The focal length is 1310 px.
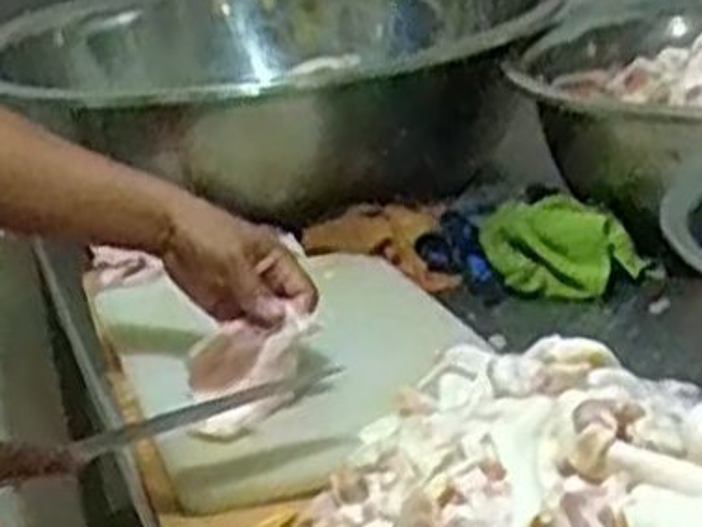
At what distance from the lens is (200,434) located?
3.049 ft

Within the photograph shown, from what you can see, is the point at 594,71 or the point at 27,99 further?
the point at 594,71

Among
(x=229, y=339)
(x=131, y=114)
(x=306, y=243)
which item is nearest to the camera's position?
(x=229, y=339)

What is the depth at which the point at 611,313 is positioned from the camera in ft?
3.783

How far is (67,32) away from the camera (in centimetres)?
138.6

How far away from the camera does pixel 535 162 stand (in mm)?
1406

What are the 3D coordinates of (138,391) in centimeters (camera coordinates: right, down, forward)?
(-17.7, 10.7, 108.6)

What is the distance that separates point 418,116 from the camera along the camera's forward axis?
1.342m

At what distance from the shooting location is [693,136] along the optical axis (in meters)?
1.125

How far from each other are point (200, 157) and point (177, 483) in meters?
0.416

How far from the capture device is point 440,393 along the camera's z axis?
3.105 ft

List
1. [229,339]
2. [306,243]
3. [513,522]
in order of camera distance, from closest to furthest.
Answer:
[513,522] → [229,339] → [306,243]

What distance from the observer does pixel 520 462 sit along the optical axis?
760mm

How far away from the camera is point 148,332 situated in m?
1.233

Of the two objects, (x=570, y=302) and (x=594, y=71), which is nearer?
(x=570, y=302)

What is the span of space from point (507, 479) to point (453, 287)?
19.32 inches

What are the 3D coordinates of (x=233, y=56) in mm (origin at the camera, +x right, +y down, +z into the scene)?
(-141, -248, 1580)

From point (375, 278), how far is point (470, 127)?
0.266 metres

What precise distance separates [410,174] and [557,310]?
286 mm

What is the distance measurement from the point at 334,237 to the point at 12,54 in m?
0.417

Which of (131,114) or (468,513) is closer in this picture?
(468,513)

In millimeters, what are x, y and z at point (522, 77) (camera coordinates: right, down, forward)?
(174, -189, 1349)

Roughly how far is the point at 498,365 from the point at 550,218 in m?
0.300
